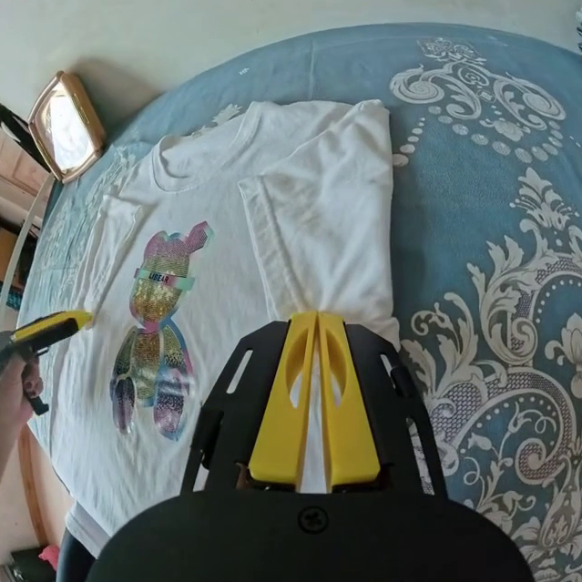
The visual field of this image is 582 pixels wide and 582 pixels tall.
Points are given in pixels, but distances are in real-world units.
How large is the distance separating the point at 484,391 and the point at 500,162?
0.800 feet

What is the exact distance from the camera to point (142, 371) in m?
0.289

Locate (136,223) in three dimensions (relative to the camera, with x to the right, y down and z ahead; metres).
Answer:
(-0.291, -0.132, 0.428)

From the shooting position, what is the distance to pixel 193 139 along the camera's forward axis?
0.447 metres

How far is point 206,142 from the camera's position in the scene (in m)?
0.423

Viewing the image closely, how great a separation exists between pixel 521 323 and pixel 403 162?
20.4 centimetres

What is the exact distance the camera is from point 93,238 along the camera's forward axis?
1.672 feet

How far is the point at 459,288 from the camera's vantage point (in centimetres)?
18.4

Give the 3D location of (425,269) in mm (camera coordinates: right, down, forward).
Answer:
(116, -21, 202)

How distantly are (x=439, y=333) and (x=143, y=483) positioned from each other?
1.258 feet

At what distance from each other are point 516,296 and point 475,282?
40 millimetres

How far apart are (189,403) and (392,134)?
0.388m

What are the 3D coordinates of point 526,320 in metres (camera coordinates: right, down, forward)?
(0.194, 0.018, 0.152)

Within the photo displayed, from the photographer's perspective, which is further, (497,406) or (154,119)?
(154,119)

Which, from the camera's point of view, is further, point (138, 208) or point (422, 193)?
point (138, 208)

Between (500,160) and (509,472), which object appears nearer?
(509,472)

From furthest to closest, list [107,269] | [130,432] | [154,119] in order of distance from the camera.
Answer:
1. [154,119]
2. [107,269]
3. [130,432]

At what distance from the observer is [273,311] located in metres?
0.234

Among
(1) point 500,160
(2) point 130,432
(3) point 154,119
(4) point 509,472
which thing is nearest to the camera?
(4) point 509,472

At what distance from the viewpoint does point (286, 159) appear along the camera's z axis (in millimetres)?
319

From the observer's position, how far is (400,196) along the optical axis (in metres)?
0.236

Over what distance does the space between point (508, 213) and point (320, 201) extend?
0.195m

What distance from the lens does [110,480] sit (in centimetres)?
25.7
